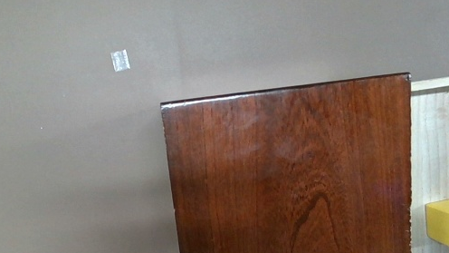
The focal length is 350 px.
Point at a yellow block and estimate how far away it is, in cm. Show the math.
Position in the image: (444, 214)
Edges: (443, 200), (443, 243)
Apparent size = 243 - 200 = 43 px
Physical size ≈ 5.6 cm
Distance from the camera = focal length × physical size / apparent size = 350 × 5.6 / 43 = 45.6 cm
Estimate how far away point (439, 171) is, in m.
0.465
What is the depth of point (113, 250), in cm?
60.0
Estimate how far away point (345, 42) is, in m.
0.548
